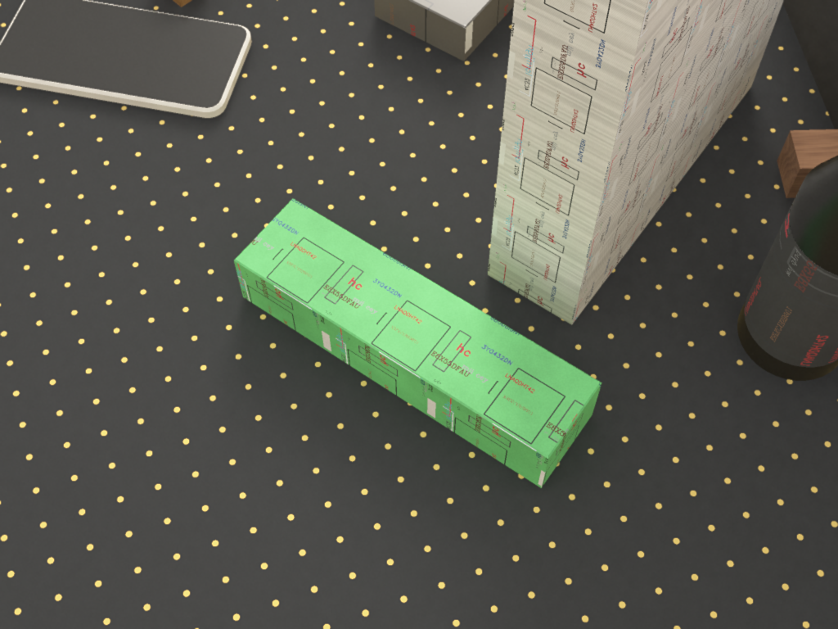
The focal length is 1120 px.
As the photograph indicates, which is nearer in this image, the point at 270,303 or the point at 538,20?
the point at 538,20

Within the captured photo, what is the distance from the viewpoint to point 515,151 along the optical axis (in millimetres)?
508

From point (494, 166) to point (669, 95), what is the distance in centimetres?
15.9

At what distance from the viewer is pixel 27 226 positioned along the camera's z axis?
62.3 centimetres

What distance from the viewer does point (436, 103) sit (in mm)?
669

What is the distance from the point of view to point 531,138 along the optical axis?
1.619ft

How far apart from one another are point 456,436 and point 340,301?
89 mm

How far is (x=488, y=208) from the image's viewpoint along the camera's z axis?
629 millimetres

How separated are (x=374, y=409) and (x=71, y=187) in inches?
8.83

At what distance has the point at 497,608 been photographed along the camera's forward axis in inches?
20.21

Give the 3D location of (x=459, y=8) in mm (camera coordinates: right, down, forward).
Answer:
(24, -183, 669)

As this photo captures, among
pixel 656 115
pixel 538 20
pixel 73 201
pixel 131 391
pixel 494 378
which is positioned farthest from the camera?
pixel 73 201

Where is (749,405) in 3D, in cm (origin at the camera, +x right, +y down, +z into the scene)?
(16.8, 4.6, 56.6)

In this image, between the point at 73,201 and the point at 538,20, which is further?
the point at 73,201

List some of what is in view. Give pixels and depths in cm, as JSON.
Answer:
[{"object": "box", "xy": [418, 341], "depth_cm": 54.3}]

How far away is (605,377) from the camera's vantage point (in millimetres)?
574

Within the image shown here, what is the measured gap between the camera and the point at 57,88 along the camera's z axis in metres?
0.668

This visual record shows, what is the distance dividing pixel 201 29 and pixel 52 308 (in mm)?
205
